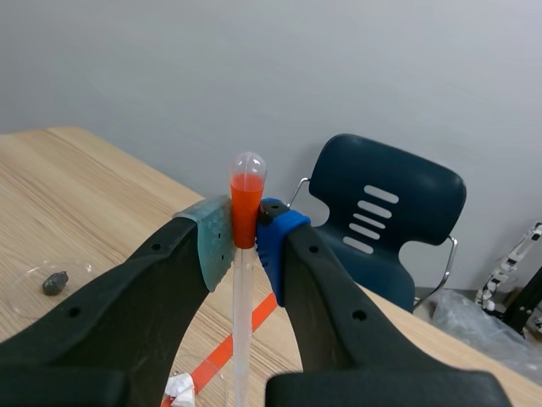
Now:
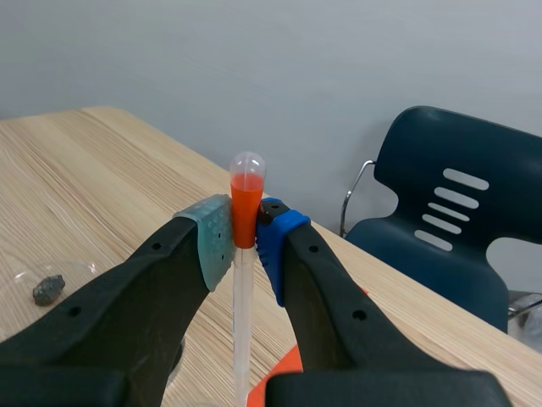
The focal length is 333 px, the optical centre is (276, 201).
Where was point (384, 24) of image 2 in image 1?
[315, 67]
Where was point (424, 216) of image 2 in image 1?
[350, 225]
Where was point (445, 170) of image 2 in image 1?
[366, 187]
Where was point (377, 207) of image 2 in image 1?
[312, 217]
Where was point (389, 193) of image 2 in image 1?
[322, 206]
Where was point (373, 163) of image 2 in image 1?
[308, 180]
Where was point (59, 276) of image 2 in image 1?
[65, 272]
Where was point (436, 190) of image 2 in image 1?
[359, 203]
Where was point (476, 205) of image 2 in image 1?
[389, 215]
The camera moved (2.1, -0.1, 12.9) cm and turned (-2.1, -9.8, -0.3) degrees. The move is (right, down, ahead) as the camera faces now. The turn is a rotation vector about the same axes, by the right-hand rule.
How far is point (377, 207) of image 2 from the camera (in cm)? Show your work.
Same point in image 1: (312, 217)
Lens distortion: small
With the camera's turn undone = (312, 217) rotated by (2.1, 9.8, 0.3) degrees = (371, 205)
Disparity in x = 371 - 377 = -6 px, too small to triangulate
Depth by eye ≈ 101.2 cm
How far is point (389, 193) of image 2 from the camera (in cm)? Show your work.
Same point in image 1: (322, 206)
Lens distortion: small
With the camera's turn undone = (322, 206) rotated by (2.1, 9.8, 0.3) degrees = (382, 194)
Disparity in x = 382 - 389 = -7 px, too small to triangulate
Depth by eye ≈ 97.5 cm
